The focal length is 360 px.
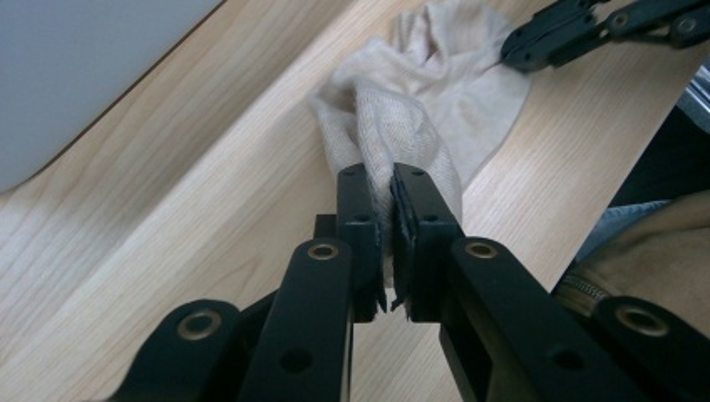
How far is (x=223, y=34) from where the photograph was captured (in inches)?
6.93

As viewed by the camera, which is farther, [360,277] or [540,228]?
[540,228]

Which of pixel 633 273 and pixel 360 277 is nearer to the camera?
pixel 360 277

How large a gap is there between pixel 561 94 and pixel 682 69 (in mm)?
84

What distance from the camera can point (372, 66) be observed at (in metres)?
0.173

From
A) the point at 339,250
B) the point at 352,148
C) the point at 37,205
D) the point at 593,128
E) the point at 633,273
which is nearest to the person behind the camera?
the point at 339,250

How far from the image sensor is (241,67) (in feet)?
0.576

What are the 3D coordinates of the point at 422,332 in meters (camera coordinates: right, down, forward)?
(0.033, 0.063, 0.175)

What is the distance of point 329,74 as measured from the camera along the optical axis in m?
0.182

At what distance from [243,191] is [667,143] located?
1.154ft

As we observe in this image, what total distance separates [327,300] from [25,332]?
0.162 m

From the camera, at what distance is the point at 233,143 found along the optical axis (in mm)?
171

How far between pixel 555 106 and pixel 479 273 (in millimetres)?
173

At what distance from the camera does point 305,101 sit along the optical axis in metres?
0.179

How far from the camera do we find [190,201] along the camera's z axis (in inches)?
6.49

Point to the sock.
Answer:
[419, 92]

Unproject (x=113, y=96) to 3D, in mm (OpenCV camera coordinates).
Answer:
(-104, -45, 155)

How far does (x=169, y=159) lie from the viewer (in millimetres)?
165
